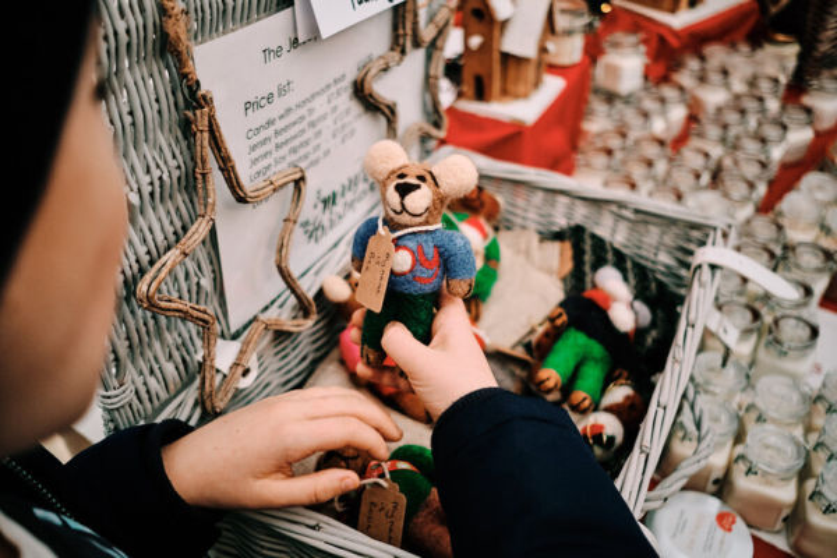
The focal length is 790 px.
| range to the glass jar seen at (765, 477) (centimeters) | 63.2 |
| range to the white paper sign seen at (296, 131) (centimeters) | 60.9 |
| range to the teddy bear seen at (413, 240) (centimeters) | 53.6 |
| range to the jar lid seen at (719, 374) (centimeters) | 69.6 |
| range to the plush toy with red outfit seen at (590, 341) (centimeters) | 66.8 |
